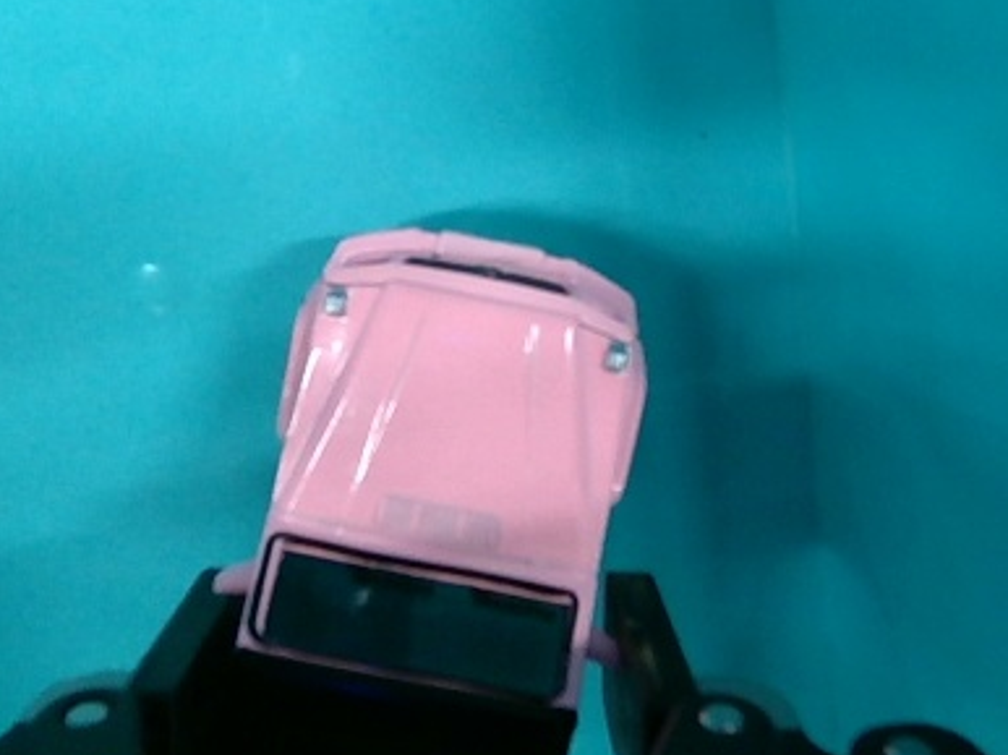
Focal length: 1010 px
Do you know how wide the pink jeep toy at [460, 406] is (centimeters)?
About 4.7 cm
